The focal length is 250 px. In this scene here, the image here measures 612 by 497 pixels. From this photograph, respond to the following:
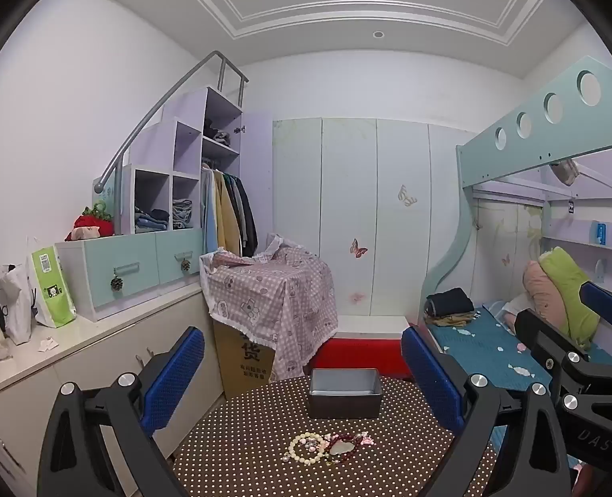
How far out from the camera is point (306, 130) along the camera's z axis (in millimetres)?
1709

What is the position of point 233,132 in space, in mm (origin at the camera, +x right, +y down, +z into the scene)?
(-554, -906, 1708)

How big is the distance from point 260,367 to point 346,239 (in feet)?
3.399

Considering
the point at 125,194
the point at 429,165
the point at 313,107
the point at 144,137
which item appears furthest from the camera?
the point at 313,107

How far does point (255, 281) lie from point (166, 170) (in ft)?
2.273

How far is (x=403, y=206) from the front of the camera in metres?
1.627

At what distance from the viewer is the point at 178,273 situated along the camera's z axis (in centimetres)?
110.3

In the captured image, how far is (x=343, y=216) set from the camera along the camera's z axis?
172.4 centimetres

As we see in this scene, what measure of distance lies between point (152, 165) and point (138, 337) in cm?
85.9

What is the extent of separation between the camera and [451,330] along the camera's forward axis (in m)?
1.290

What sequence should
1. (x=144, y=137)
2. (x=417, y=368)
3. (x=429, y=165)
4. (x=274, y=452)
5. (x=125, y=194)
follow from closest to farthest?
(x=417, y=368) < (x=274, y=452) < (x=125, y=194) < (x=144, y=137) < (x=429, y=165)

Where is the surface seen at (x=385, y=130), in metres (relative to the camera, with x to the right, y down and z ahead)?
(0.581, -0.866, 1.593)

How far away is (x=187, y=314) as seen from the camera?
1018 millimetres

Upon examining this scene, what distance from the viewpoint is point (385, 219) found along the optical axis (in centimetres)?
166.7

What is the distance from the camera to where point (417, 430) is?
339 millimetres

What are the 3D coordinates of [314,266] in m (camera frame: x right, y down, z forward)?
(0.050, 0.110, 1.501)

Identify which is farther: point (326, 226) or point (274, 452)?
point (326, 226)

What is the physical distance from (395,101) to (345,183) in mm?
793

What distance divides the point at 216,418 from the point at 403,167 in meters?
1.754

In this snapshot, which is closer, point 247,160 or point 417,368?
point 417,368

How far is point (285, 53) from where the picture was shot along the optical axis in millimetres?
1671

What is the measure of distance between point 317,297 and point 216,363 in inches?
27.84

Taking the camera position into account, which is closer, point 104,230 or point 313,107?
point 104,230
